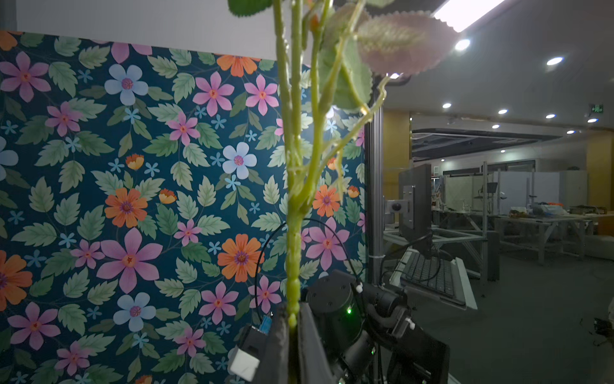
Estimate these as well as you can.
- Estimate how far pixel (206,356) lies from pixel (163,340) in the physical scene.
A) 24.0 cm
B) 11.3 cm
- B)
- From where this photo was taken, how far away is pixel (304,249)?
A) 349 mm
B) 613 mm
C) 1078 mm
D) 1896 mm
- B)
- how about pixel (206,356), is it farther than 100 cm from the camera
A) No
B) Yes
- A)
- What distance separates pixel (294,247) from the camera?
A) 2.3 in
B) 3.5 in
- B)
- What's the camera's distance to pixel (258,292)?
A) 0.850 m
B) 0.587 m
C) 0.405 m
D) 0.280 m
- B)
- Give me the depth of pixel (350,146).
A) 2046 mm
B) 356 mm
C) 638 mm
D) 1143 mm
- C)
